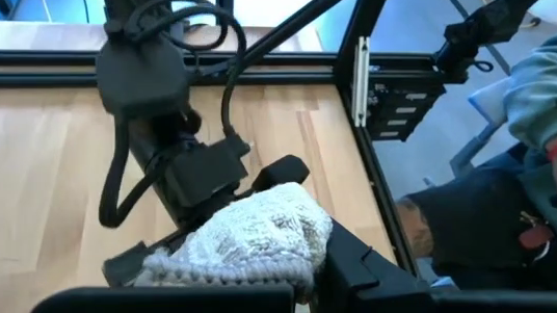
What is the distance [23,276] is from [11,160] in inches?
7.19

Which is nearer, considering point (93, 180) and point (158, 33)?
point (158, 33)

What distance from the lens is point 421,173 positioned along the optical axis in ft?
4.822

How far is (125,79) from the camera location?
0.769ft

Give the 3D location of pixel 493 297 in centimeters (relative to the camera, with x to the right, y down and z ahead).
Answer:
(2.3, 1.5, 3.6)

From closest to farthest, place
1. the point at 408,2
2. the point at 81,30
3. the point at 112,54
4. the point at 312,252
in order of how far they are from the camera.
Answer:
1. the point at 312,252
2. the point at 112,54
3. the point at 81,30
4. the point at 408,2

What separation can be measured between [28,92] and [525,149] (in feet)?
3.194

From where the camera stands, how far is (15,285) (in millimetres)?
393

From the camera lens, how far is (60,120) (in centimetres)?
53.7

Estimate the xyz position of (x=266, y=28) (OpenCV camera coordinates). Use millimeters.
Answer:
(-26, -272, 722)

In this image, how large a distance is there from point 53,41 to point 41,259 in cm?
41.4

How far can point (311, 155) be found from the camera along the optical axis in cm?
56.9

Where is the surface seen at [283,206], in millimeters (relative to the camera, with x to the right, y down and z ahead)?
(1, 14, 92)

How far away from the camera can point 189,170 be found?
0.241 meters

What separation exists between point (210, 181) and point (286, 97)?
41.9cm

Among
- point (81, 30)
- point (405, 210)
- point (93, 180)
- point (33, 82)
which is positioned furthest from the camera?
point (405, 210)

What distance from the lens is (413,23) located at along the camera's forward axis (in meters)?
2.142

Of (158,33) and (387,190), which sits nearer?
(158,33)

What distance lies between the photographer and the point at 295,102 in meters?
0.634

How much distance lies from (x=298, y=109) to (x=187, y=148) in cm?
38.9

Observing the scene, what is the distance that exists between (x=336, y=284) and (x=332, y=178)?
1.590ft

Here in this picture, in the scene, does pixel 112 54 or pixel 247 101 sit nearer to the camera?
pixel 112 54

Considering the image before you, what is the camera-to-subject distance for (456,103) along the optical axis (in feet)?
5.831
